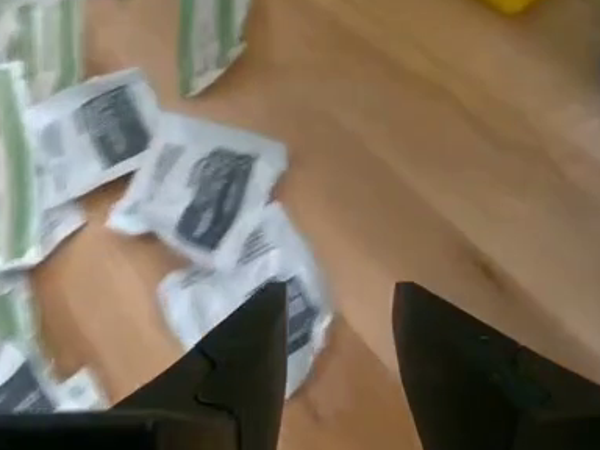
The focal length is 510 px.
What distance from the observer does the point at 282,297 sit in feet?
0.318

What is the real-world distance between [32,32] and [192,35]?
81 millimetres

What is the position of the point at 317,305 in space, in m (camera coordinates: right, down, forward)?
(0.006, 0.024, 0.154)

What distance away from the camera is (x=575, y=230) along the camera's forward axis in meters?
0.144

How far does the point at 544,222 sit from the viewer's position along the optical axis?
0.147m

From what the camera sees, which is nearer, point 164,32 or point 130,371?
point 130,371

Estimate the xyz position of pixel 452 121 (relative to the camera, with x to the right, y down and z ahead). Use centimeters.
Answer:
(4.9, -3.4, 16.3)

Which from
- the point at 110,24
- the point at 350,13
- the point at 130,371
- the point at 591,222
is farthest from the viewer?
the point at 110,24

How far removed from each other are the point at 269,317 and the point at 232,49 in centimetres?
13.1

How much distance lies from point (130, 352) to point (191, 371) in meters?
0.111

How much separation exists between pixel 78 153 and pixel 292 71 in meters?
0.088

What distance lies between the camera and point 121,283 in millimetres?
176

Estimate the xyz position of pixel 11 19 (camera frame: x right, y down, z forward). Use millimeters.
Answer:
(-133, -95, 228)

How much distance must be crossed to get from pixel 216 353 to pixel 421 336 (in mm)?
36

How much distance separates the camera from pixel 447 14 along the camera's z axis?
0.573 ft

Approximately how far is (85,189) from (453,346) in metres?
0.155

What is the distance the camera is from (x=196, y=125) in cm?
18.5

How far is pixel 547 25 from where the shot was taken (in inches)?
6.46

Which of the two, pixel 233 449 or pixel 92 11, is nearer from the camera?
pixel 233 449

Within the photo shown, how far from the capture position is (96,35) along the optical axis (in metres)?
0.215

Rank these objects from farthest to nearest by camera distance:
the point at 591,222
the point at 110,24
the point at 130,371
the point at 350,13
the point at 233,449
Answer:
the point at 110,24
the point at 350,13
the point at 130,371
the point at 591,222
the point at 233,449

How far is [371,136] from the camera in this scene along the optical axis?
168 mm
